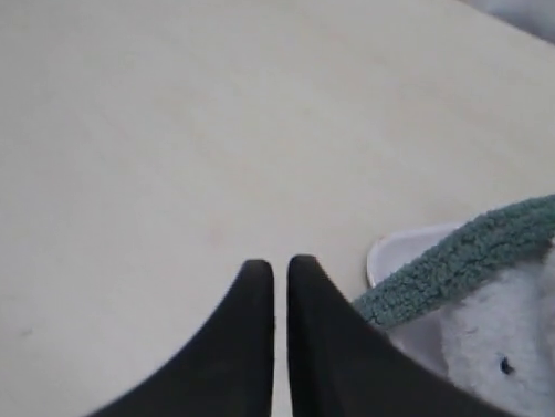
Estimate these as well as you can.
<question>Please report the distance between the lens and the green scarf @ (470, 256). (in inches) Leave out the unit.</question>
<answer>12.2</answer>
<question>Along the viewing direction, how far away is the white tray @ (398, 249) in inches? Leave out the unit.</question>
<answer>16.5</answer>
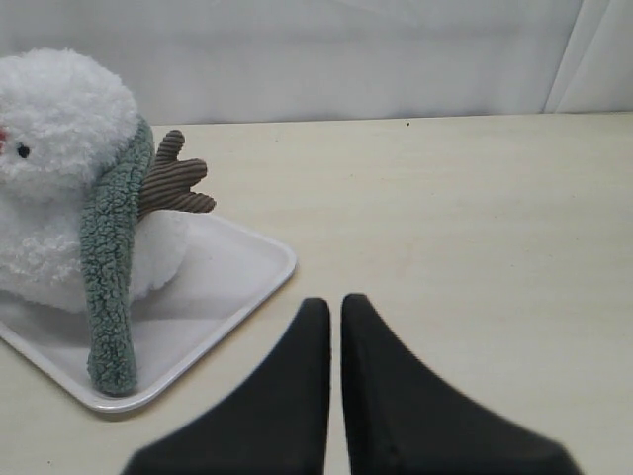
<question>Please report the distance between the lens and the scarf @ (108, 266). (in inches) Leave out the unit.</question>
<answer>11.9</answer>
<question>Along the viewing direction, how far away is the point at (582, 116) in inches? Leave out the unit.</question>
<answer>27.8</answer>
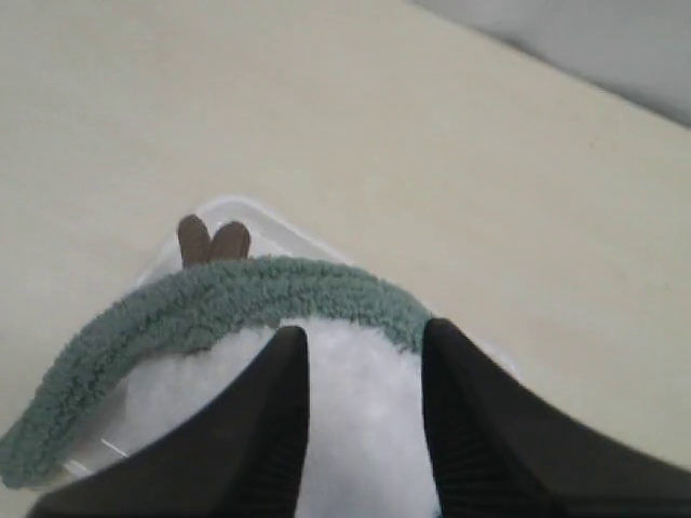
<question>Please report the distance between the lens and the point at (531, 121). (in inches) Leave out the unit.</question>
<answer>17.6</answer>
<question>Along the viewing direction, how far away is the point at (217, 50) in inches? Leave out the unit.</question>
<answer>16.3</answer>
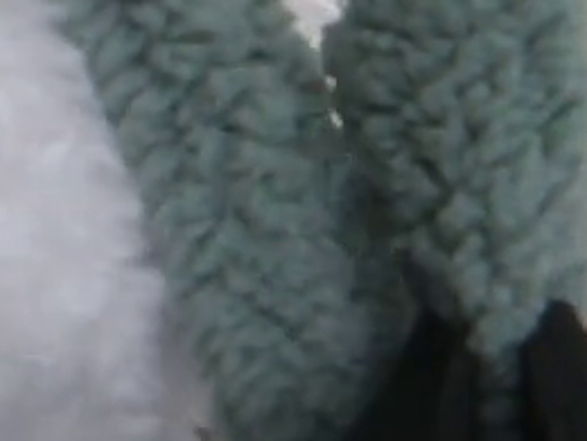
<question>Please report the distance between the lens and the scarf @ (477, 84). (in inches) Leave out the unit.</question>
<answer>4.3</answer>
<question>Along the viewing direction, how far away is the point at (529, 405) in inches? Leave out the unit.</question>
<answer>3.8</answer>
